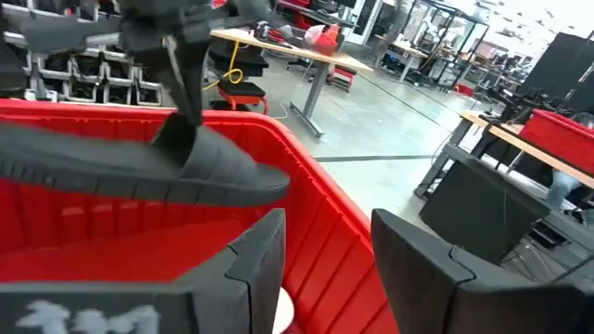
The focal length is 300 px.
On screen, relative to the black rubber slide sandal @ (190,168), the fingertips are lower.
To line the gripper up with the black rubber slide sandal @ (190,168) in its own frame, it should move 0.108 meters to the left and 0.039 meters down.
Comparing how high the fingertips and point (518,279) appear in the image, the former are higher.
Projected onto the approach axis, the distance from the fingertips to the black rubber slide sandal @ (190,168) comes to 0.156 meters.
